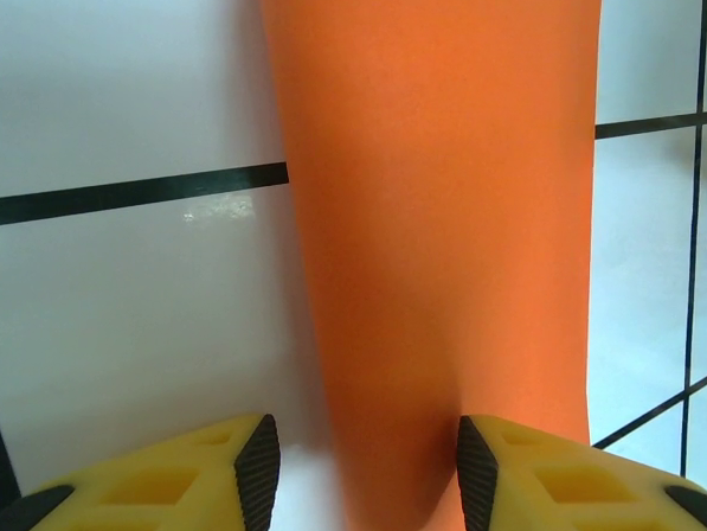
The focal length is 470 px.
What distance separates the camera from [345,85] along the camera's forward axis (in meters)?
0.071

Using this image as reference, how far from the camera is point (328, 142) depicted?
7.3 cm

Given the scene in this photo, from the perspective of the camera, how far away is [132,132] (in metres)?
0.076

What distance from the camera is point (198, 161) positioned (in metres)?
0.081

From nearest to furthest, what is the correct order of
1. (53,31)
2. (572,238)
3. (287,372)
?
(53,31)
(287,372)
(572,238)

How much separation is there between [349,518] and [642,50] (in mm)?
149

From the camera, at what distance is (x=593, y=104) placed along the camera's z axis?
11.6 centimetres

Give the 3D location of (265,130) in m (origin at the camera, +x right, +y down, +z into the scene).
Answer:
(-0.016, -0.025, 0.086)

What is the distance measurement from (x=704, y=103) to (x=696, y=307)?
0.072 metres

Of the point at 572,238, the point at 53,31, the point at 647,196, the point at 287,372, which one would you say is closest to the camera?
the point at 53,31

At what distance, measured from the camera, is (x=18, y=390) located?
0.242 ft

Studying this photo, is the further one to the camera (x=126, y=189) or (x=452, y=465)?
(x=452, y=465)

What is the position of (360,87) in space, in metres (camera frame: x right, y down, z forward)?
(0.001, -0.027, 0.072)

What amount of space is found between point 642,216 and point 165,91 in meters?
0.140

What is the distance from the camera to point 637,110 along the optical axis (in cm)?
13.5

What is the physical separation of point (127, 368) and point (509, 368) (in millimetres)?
78

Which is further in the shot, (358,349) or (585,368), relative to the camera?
(585,368)

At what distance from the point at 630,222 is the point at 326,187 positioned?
0.366 feet

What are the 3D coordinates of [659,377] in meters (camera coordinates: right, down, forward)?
(0.108, 0.040, 0.163)

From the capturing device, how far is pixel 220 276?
86 mm

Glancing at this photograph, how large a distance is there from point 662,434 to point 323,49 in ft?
0.598

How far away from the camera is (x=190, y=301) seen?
0.084 m
